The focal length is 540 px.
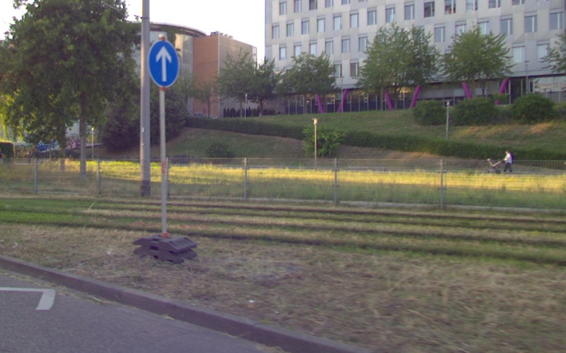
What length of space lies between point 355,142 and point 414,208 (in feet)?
138

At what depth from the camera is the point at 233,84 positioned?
77.5 meters

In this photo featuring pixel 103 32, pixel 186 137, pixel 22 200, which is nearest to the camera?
pixel 22 200

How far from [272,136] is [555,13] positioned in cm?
3977

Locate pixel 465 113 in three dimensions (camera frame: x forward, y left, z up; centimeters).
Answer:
(5607, -1712, 599)

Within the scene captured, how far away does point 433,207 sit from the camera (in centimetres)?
1421

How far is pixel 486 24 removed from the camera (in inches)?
3081

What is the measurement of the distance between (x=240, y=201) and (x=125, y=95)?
31.4 feet

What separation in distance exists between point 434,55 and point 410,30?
7.80 m

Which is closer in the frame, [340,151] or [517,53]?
[340,151]

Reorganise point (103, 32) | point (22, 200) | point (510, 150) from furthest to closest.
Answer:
point (510, 150)
point (103, 32)
point (22, 200)

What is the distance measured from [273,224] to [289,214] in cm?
198

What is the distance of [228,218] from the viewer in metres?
11.9

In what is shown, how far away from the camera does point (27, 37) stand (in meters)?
21.4

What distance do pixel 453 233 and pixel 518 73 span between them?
73.4 meters

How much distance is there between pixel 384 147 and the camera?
54.3 m

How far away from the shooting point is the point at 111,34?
2273 centimetres

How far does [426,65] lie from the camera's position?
73990mm

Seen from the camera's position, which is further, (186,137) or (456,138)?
(186,137)

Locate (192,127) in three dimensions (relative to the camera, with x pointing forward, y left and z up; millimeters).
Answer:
(72433, 12144, 6451)

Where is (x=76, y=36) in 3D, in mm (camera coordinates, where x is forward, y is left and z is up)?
(20643, 8280, 5464)

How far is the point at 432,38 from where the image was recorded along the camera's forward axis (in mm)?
80710

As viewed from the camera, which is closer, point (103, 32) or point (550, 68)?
point (103, 32)
